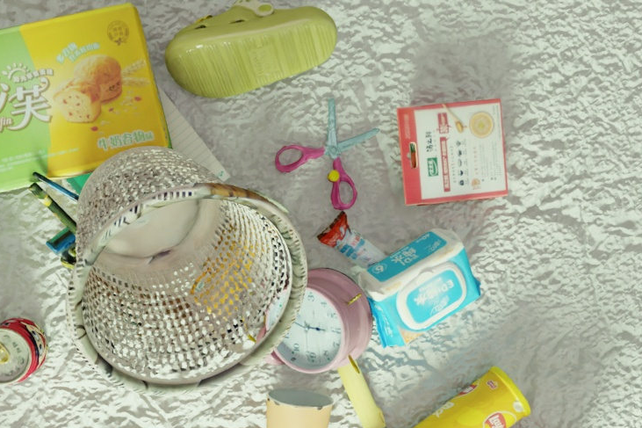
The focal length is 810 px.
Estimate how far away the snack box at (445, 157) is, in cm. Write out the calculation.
Edges: (400, 157), (504, 147)
True size parallel to the image plane ≈ 12.2 cm
Size in pixels = √((504 - 400)² + (157 - 147)²) = 104 px
Depth = focal length · true size / size in pixels = 810 · 12.2 / 104 = 95.0 cm
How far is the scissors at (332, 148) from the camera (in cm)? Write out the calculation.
Edges: (278, 149), (355, 201)
True size parallel to the image plane ≈ 10.9 cm
Size in pixels = √((355 - 278)² + (201 - 149)²) = 93 px
Depth = focal length · true size / size in pixels = 810 · 10.9 / 93 = 94.9 cm
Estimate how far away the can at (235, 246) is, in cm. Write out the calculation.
Edges: (241, 188), (241, 323)
True size parallel to the image plane ≈ 15.3 cm
Size in pixels = 323 - 188 = 135 px
Depth = focal length · true size / size in pixels = 810 · 15.3 / 135 = 91.8 cm
